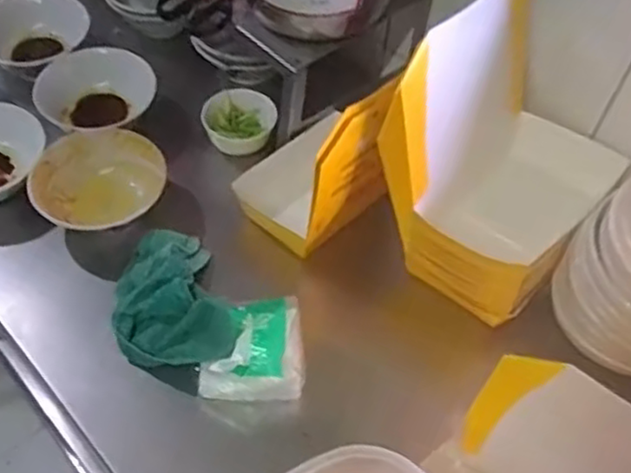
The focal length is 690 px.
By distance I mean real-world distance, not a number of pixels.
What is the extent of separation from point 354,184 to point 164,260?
21.3cm

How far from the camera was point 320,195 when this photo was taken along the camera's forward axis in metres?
0.713

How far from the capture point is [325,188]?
708 mm

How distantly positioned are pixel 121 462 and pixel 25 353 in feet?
1.007

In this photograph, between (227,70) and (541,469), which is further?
(227,70)

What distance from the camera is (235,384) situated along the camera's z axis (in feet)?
2.126

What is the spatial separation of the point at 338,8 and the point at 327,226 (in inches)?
8.48

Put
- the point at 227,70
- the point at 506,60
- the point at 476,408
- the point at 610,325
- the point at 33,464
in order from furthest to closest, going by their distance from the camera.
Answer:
the point at 33,464
the point at 227,70
the point at 506,60
the point at 610,325
the point at 476,408

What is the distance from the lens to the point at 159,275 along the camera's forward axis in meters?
0.724

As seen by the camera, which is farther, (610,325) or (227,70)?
(227,70)

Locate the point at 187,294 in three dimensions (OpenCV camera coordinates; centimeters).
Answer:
(-13.2, 6.0, 69.4)

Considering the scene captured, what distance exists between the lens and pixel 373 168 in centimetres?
75.2

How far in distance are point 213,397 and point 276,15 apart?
0.438 metres

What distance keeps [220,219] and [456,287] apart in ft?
1.124

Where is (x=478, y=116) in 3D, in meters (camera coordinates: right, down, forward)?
(0.162, -0.117, 0.774)

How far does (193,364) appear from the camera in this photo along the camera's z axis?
66.8 cm

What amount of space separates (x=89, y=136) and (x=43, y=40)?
260 mm

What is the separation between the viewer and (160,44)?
111.8cm

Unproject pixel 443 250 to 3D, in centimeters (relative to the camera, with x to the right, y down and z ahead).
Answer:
(12.5, 1.8, 73.4)

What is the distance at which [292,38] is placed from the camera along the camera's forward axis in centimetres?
82.6

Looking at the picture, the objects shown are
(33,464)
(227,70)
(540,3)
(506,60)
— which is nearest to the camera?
(506,60)

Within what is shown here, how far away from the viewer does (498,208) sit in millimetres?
861

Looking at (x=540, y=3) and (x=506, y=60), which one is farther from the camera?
(x=540, y=3)
